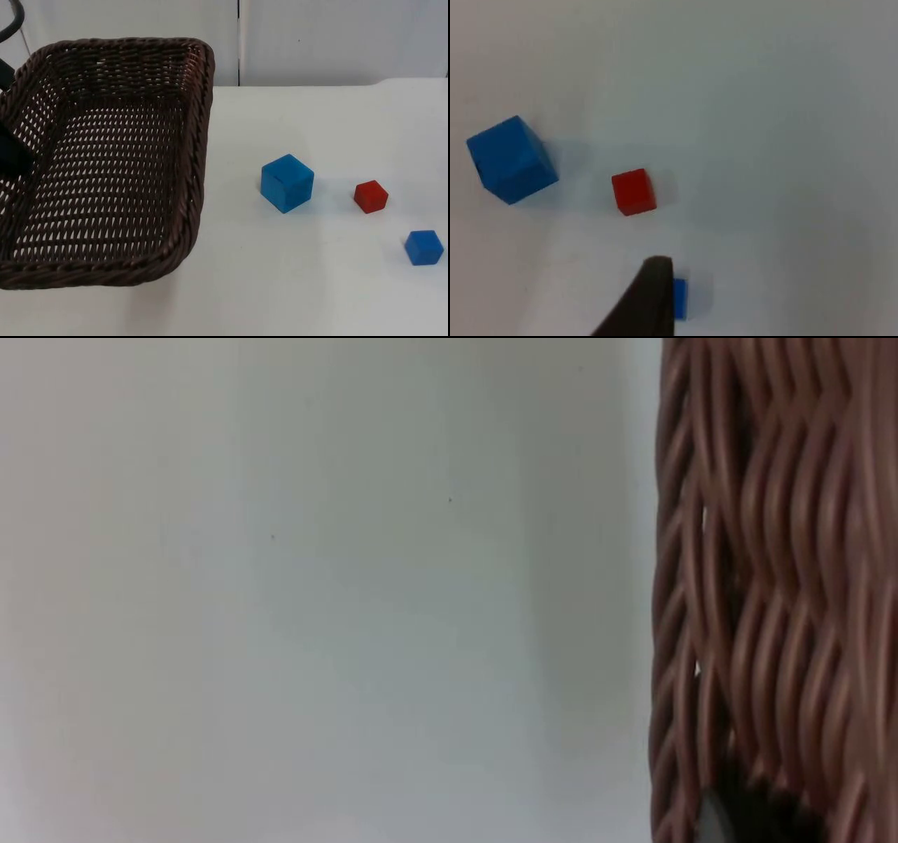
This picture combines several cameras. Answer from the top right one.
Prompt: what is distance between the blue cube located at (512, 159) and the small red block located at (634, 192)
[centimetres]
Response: 10.4 centimetres

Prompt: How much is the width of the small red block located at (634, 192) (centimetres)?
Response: 3.1 centimetres

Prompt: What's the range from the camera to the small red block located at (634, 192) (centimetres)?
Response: 40.7 centimetres

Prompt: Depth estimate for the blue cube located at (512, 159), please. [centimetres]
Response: 40.6 centimetres

